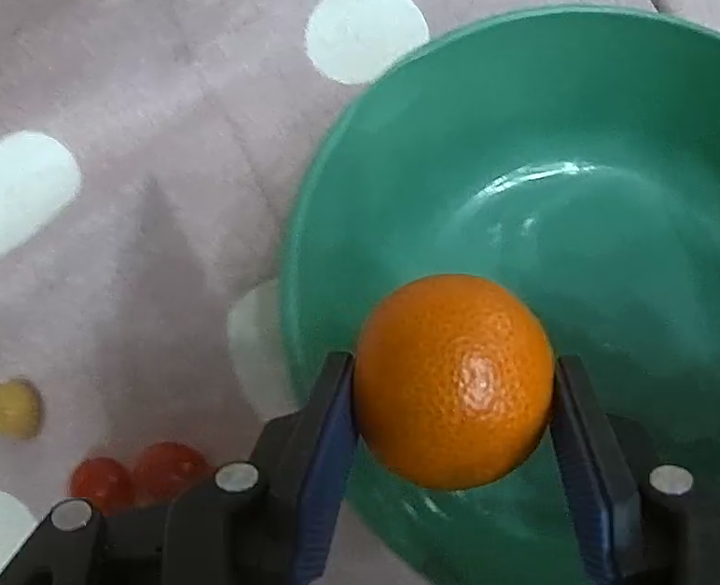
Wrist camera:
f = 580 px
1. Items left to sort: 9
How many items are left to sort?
There are 9 items left to sort.
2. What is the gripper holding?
An orange
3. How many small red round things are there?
Two
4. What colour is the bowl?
The bowl is green.
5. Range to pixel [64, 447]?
0.226 m
